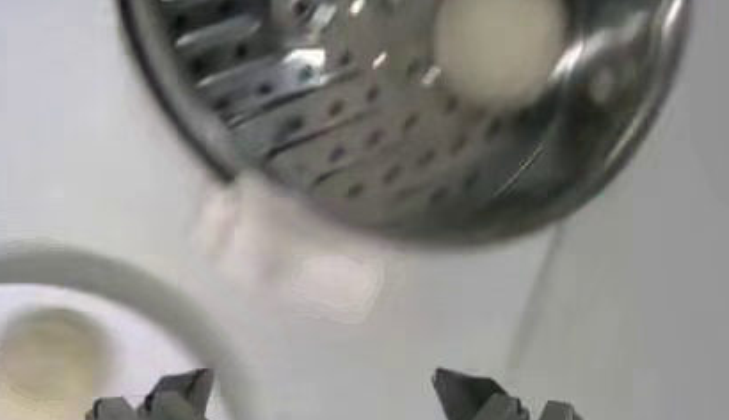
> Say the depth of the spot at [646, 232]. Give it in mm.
Roughly 617 mm
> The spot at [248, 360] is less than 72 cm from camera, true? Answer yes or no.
Yes
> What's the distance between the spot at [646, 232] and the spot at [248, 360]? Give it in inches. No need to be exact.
Roughly 16 in
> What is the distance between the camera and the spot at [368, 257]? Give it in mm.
Roughly 496 mm
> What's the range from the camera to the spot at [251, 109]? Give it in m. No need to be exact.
Roughly 0.31 m
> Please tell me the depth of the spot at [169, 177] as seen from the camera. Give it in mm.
Roughly 427 mm
